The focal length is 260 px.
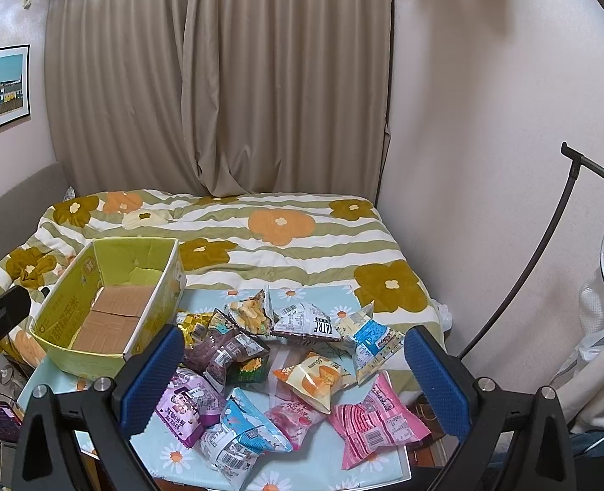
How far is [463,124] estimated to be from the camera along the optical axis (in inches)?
28.50

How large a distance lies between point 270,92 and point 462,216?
3.685 feet

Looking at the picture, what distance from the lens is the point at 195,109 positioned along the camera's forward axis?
3.867 feet

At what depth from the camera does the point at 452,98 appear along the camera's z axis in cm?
74.7

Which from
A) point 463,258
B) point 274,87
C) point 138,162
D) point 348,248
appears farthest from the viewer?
point 138,162

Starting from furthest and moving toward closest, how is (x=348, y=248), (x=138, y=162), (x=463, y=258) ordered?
(x=138, y=162) > (x=348, y=248) > (x=463, y=258)

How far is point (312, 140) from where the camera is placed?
57.73 inches

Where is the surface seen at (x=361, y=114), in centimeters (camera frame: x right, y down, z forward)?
(34.8, -75.5, 135.4)

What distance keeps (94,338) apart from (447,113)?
4.253 ft

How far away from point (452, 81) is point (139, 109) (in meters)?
1.59

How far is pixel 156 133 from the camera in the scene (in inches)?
50.17

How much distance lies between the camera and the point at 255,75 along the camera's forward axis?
1173 mm

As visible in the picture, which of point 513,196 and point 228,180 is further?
point 228,180

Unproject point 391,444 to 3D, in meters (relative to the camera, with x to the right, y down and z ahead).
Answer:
(0.123, 0.263, 0.259)

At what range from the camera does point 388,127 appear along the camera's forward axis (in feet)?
4.42

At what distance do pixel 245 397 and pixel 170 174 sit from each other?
1512 mm

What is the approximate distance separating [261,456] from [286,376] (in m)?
0.13

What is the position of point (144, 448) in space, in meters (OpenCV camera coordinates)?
(-0.243, 0.315, 0.257)

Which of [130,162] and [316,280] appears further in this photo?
[130,162]

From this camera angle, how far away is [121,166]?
1.36 meters

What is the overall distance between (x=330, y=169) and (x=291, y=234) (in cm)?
67.9

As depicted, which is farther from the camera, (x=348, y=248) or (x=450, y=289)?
(x=348, y=248)

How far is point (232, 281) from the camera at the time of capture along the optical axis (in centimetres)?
86.9
